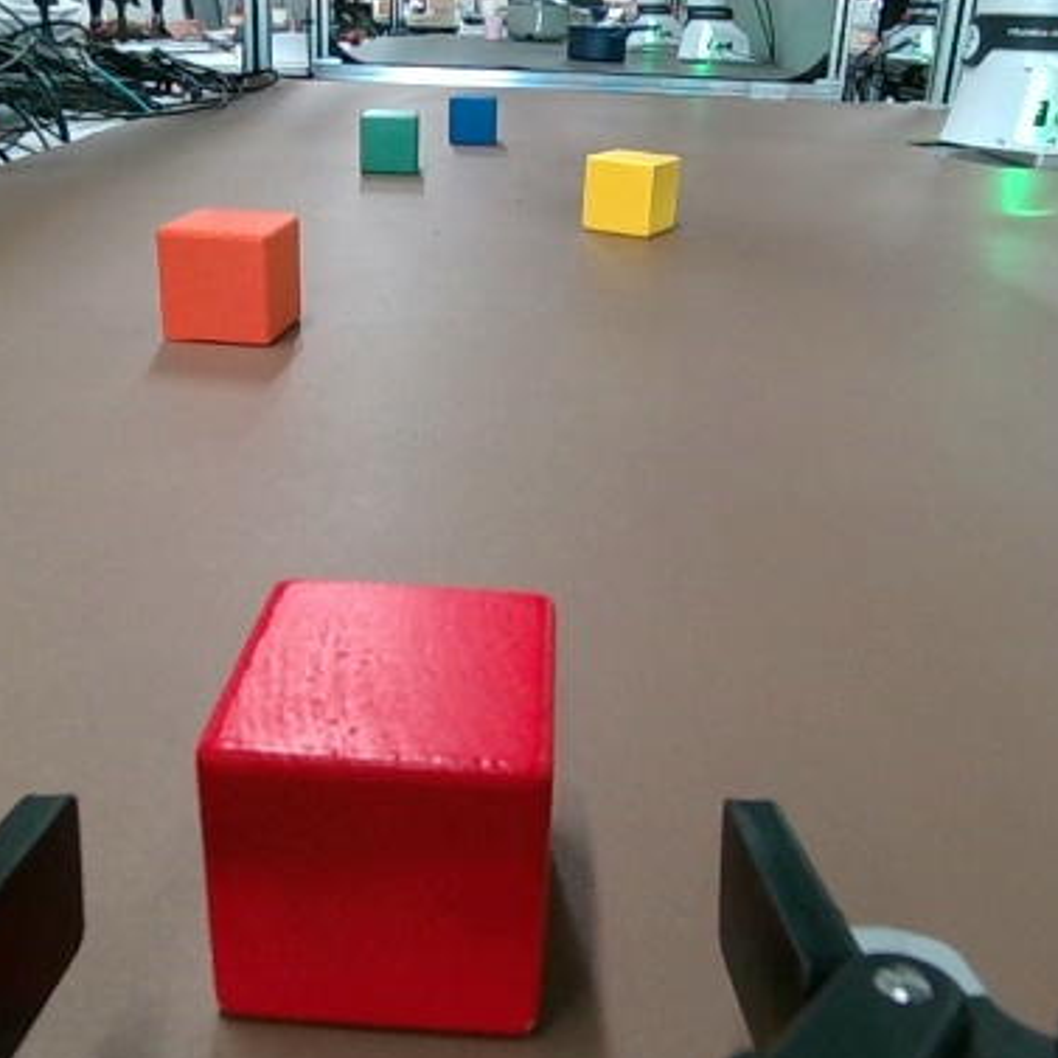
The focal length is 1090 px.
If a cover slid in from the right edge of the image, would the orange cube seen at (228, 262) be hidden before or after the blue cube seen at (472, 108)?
after
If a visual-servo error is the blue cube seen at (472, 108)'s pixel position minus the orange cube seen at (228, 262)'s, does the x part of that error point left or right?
right
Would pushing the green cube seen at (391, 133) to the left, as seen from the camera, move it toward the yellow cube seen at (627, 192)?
no
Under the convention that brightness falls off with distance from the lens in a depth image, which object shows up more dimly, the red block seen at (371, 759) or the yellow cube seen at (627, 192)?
the yellow cube
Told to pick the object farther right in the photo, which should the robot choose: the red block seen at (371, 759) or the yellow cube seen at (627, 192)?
the yellow cube
